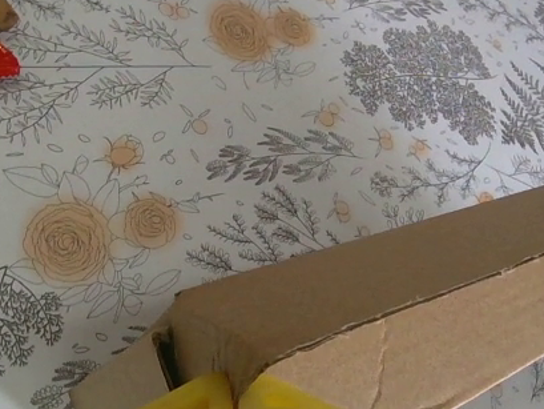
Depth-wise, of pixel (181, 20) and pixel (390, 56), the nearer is pixel (181, 20).
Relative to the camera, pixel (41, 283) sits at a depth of two hundred twenty-three millimetres.
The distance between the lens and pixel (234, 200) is two hundred eighty-five millimetres.
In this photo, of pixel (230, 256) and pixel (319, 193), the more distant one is pixel (319, 193).
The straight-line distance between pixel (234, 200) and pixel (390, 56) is one hundred eighty-two millimetres.
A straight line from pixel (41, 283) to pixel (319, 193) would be one hundred sixty-six millimetres long.
